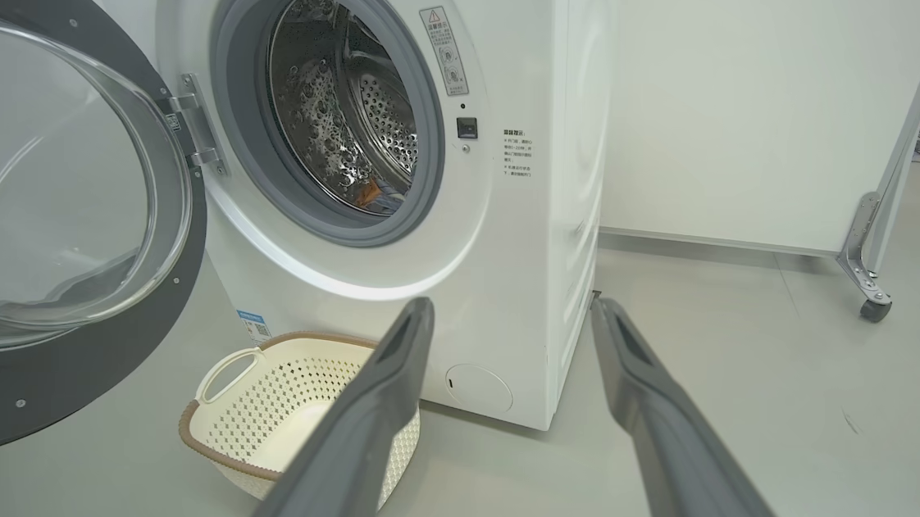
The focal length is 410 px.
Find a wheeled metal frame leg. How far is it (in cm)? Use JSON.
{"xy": [877, 301], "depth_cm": 75.2}
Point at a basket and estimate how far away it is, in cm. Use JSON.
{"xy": [247, 426], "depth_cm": 56.8}
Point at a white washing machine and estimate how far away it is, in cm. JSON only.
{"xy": [389, 102], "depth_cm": 70.1}
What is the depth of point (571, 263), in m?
0.54
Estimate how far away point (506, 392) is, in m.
0.55
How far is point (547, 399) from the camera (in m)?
0.54
